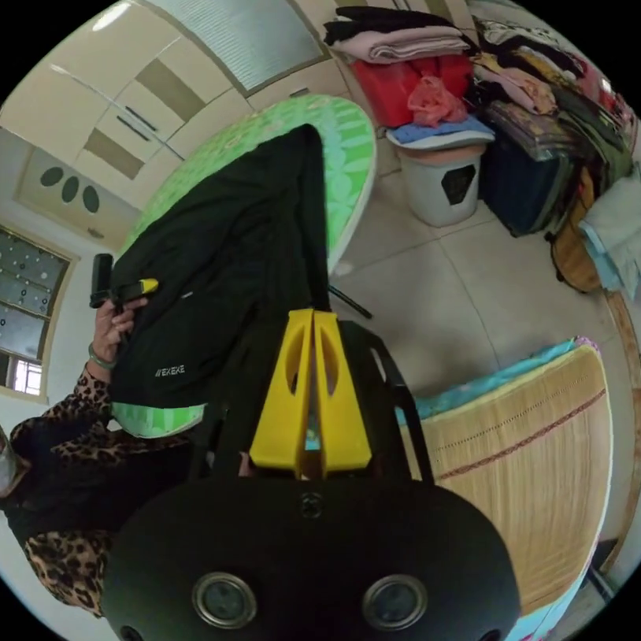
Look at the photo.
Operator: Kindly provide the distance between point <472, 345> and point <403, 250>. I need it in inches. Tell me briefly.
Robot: My estimate is 26 inches.
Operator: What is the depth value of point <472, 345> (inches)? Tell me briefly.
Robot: About 35 inches.
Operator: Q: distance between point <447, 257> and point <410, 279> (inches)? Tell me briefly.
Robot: I'd say 10 inches.
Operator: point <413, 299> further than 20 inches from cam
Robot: Yes
